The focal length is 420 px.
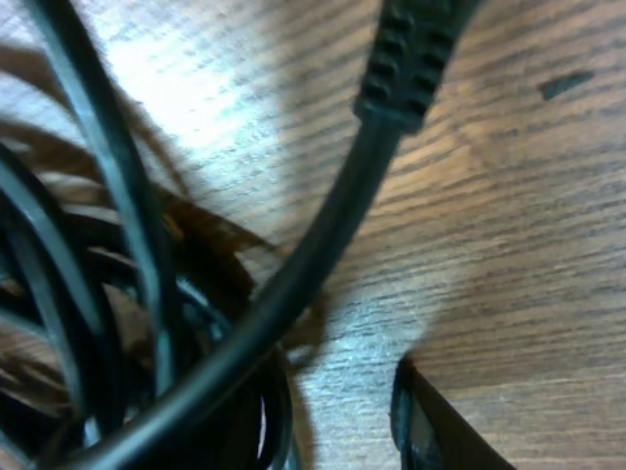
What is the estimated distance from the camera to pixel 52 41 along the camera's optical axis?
7.9cm

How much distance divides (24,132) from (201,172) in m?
0.045

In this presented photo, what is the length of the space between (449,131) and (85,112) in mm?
67

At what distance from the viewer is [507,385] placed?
86 millimetres

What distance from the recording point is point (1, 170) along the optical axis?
0.084 m

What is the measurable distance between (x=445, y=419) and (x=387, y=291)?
2.7cm

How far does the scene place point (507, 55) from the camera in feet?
0.201

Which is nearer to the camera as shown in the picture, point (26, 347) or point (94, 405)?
point (94, 405)

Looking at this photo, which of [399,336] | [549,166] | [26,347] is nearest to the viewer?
[549,166]

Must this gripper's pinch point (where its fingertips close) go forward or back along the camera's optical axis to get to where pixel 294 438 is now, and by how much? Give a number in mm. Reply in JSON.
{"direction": "forward", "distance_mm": 18}

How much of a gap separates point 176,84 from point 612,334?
0.093 meters

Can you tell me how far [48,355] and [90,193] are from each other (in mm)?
65

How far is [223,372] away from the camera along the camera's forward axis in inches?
2.76

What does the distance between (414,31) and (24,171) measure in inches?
3.05

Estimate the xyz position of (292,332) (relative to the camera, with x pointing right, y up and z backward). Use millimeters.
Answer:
(-5, -23, -99)

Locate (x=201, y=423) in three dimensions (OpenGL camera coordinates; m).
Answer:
(-0.018, -0.030, -0.068)

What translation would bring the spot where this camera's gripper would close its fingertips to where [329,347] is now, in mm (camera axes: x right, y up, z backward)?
(-1, 9, -2)

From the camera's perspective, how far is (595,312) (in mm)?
74

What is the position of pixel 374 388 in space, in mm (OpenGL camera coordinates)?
(15, -36, -98)

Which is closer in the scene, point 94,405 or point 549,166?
point 549,166

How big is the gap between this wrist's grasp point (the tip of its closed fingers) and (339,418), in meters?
0.016

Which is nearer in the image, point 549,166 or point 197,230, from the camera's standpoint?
point 549,166

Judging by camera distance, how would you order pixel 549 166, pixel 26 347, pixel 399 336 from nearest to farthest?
pixel 549 166, pixel 399 336, pixel 26 347

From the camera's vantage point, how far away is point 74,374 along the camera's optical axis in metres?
0.092

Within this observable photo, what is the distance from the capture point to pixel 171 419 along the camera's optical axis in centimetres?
6.9

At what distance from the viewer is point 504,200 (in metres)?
0.070

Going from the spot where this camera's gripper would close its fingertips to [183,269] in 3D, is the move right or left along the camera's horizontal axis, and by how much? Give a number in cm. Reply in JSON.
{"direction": "left", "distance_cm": 3.1}
